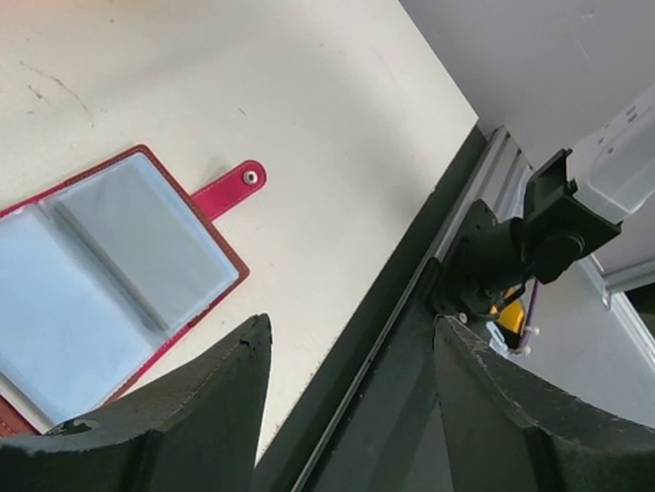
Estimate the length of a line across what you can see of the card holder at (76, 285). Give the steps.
Real size ≈ 10.2 cm
Edge pixels: (16, 204), (149, 366)
Size in pixels = sqrt((149 - 16)^2 + (366 - 204)^2) = 210 px
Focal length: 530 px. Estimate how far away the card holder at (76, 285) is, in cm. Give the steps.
Depth = focal length * real size / size in pixels = 530 * 10.2 / 210 = 25.7 cm
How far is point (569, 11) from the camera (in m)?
0.65
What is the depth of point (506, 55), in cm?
70.3
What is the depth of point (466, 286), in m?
0.50
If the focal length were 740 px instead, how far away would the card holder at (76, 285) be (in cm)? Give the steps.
Depth = focal length * real size / size in pixels = 740 * 10.2 / 210 = 35.9 cm
